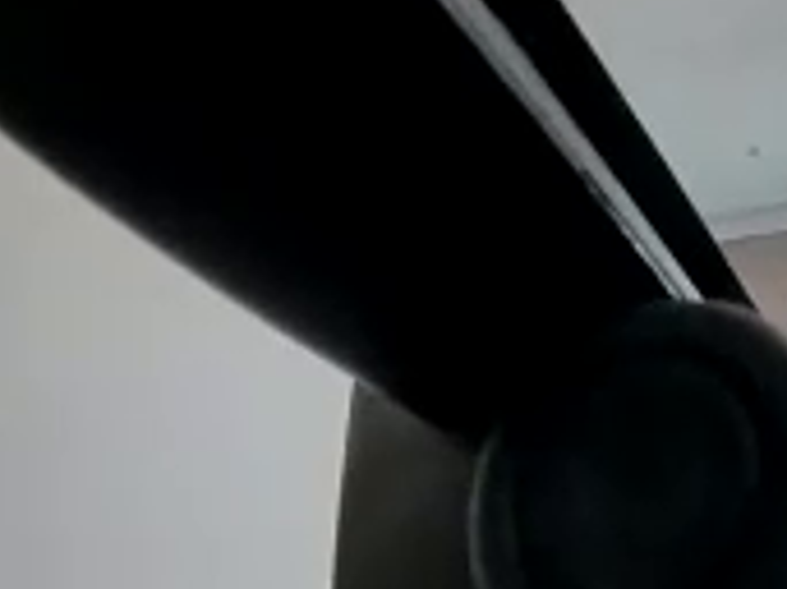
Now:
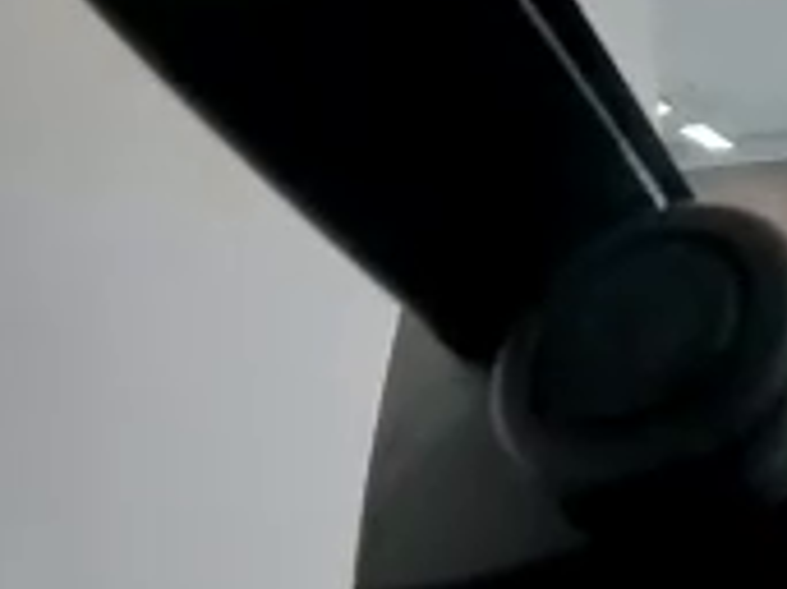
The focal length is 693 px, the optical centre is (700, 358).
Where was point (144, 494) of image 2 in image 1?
out of view
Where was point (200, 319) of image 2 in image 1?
[135, 445]
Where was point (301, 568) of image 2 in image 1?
out of view
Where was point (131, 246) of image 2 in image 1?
[63, 374]
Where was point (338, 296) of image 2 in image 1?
[274, 413]
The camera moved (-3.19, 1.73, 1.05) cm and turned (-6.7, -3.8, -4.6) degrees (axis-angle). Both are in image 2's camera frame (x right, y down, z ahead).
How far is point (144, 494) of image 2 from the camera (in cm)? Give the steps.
Same point in image 1: out of view, so can't triangulate
Depth ≈ 76.3 cm
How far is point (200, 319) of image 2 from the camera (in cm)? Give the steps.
Same point in image 1: (135, 445)
Lens distortion: too large to triangulate
Depth ≈ 86.8 cm
